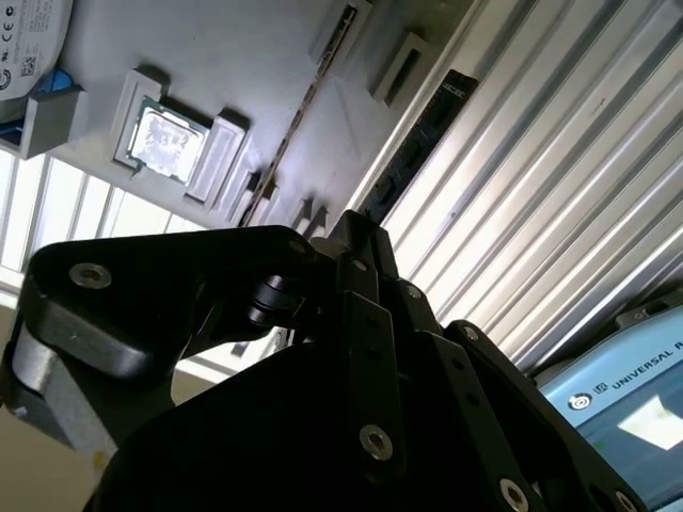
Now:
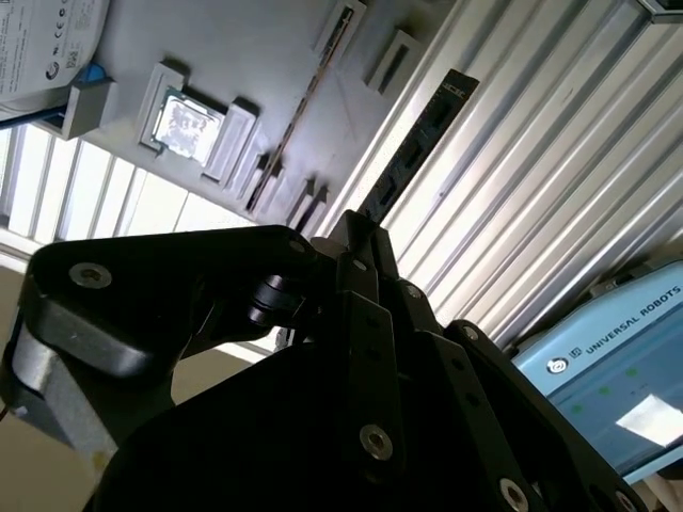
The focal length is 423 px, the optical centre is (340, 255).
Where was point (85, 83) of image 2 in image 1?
[48, 93]
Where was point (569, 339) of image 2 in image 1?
[593, 374]
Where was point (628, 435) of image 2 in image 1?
[654, 472]
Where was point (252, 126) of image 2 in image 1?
[241, 141]
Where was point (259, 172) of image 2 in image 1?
[250, 193]
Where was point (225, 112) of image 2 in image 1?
[210, 126]
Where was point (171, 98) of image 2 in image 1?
[147, 110]
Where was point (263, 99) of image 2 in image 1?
[253, 111]
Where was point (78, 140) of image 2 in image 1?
[45, 156]
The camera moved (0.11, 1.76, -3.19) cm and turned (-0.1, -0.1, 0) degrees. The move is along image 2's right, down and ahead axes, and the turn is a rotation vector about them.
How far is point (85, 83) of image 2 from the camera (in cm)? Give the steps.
Same point in image 1: (48, 93)
Lens distortion: small
With the camera's turn undone = (48, 93) rotated by (0.1, 0.1, 0) degrees = (49, 92)
Shift in x = 49 - 85 = -36 px
Pixels from centre = 49 - 340 = -291 px
Depth = (focal length * move right - pixels from centre * move ahead) / shift = (423 * 0.11 - (-291) * (-3.19)) / (-36) = (46.53 - 928.29) / (-36) = -881.76 / (-36) = 24.5 cm
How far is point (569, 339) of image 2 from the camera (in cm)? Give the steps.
Same point in image 1: (593, 374)
Lens distortion: small
With the camera's turn undone = (593, 374) rotated by (0.1, 0.1, 0) degrees = (594, 373)
Shift in y = 373 - 339 = 34 px
Pixels from centre = 373 - 255 = 118 px
Depth = (focal length * move down - pixels from centre * move ahead) / shift = (423 * 1.76 - 118 * (-3.19)) / 34 = (744.48 - (-376.42)) / 34 = 1120.9 / 34 = 33.0 cm
